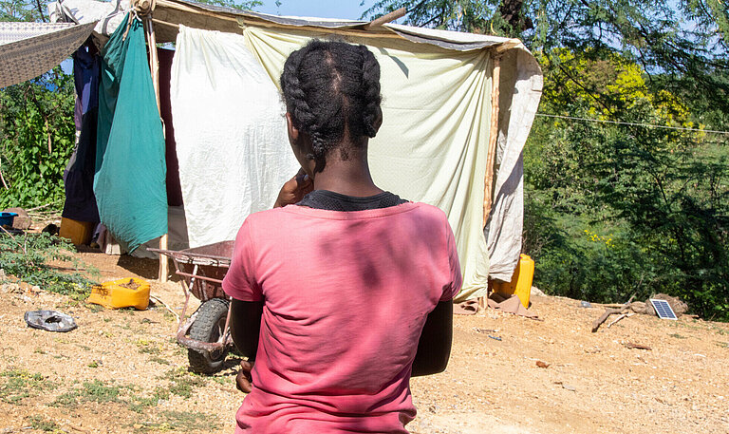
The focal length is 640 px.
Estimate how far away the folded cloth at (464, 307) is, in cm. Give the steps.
Opposite edges: (453, 307), (478, 307)
True size ~ 28.4 cm
Apparent size = 478 - 453 = 25 px
Distance from the camera = focal length * true size / apparent size = 640 * 28.4 / 25 = 727.0 cm
